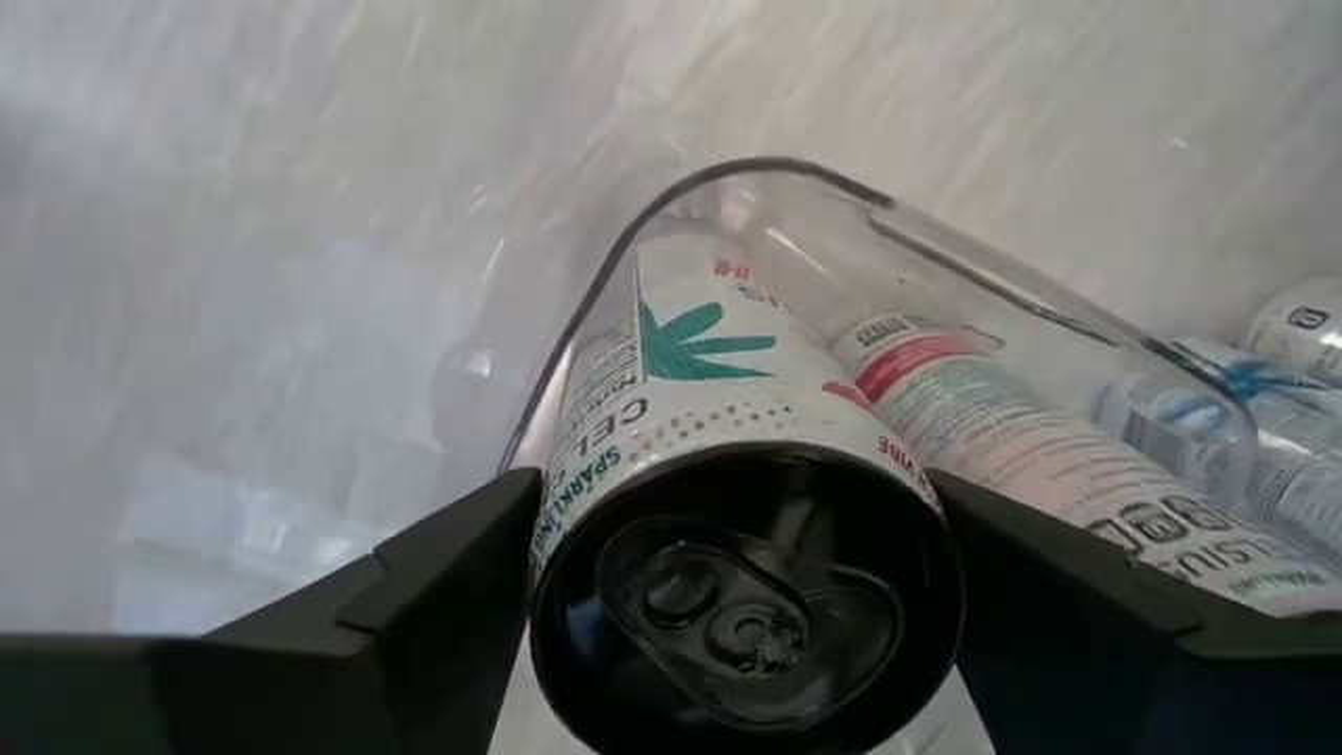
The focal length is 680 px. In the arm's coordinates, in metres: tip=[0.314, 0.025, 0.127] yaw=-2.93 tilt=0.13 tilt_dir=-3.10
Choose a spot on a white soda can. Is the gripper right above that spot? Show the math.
White soda can: pixel (747, 533)
Going straight down, the gripper lands at: (738, 502)
Gap right in the image ≈ -0.004 m
Gap up in the image ≈ 0.010 m (as if seen from straight overhead; perspective puts the point's pixel below the landing spot)
Image right, in the arm's axes = (cos(yaw), sin(yaw)) = (cos(-2.93), sin(-2.93)) = (-0.978, -0.210)
Image up, in the arm's axes = (-sin(yaw), cos(yaw)) = (0.210, -0.978)
Move = gap right × image right + gap up × image up = -0.004 × (-0.978, -0.210) + 0.010 × (0.210, -0.978) = (0.006, -0.009) m
New position = tip + move = (0.314, 0.025) + (0.006, -0.009) = (0.320, 0.016) m
Length of the move = √(0.006² + (-0.009)²) = 0.011 m
Lined up (within 0.02 m)? 0.011 < 0.02, so yes
